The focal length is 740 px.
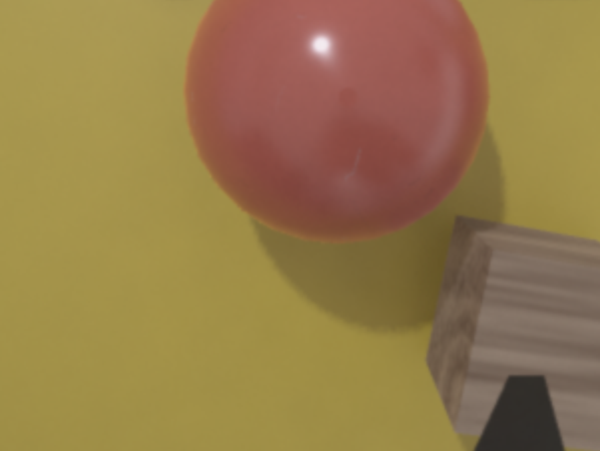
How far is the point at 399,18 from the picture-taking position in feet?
0.369

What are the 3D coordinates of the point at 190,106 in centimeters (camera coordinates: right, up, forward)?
(-1.8, 2.0, 12.9)

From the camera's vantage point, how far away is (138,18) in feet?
0.539

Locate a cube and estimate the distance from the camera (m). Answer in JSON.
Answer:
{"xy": [545, 328], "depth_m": 0.140}

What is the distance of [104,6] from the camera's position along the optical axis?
16.4 centimetres

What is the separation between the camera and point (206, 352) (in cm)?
17.9

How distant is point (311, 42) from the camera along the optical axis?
11.1cm

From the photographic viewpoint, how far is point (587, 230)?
0.567 feet

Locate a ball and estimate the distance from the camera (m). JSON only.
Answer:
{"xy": [335, 90], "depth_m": 0.111}

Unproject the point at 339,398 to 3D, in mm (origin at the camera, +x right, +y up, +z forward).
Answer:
(10, -40, 181)

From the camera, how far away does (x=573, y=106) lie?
6.56 inches

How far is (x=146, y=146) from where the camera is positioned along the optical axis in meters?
0.170
